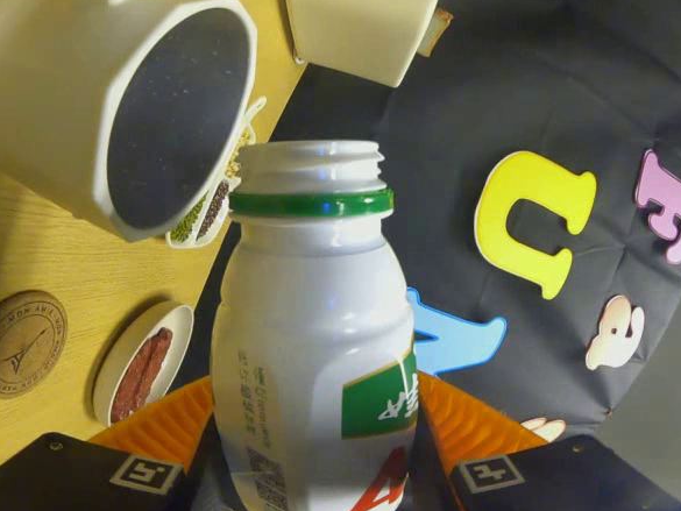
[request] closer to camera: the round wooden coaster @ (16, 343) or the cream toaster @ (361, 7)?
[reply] the round wooden coaster
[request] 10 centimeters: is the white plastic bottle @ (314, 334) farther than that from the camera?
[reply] no
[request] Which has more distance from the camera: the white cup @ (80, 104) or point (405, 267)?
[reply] point (405, 267)
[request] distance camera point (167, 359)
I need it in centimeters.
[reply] 43.7 centimeters
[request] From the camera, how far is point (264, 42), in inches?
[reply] 14.3 inches
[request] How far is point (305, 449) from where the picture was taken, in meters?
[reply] 0.085 meters
